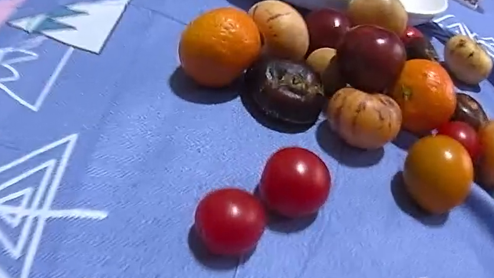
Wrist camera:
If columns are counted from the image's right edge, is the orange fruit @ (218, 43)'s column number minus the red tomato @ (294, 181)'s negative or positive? Positive.
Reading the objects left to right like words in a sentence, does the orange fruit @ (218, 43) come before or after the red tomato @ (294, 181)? Before.
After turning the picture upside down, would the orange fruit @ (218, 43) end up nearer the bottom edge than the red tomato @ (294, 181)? Yes.
